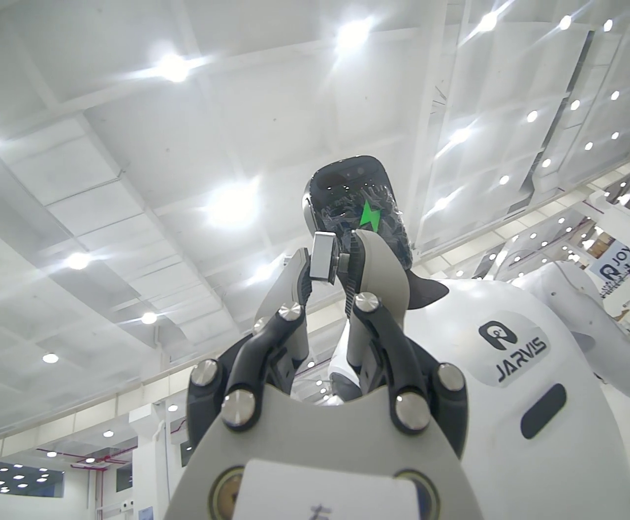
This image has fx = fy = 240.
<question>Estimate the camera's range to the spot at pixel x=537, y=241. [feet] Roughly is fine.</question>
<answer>16</answer>
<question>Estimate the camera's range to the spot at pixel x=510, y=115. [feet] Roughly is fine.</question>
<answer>12</answer>
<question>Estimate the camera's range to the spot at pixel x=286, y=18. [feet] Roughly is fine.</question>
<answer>7</answer>
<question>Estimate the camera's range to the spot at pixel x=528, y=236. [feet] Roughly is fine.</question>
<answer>16</answer>
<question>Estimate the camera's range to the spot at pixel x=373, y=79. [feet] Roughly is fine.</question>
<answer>9</answer>
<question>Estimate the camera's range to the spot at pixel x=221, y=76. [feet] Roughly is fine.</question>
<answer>8</answer>
